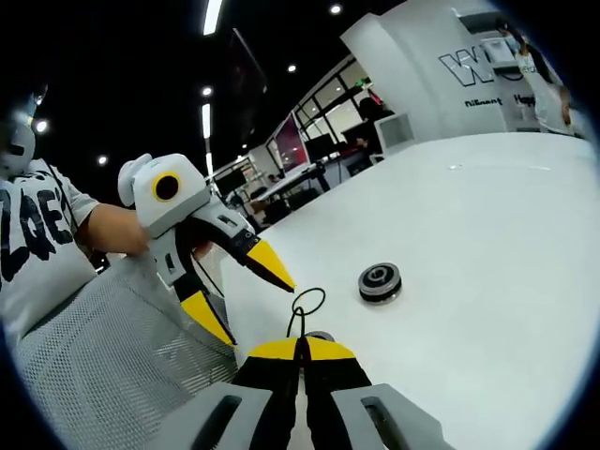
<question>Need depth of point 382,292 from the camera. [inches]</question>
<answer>6.2 in</answer>
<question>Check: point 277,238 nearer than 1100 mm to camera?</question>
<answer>Yes</answer>
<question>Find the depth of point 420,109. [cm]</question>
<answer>148.2 cm</answer>
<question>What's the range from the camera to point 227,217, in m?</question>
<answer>0.180 m</answer>
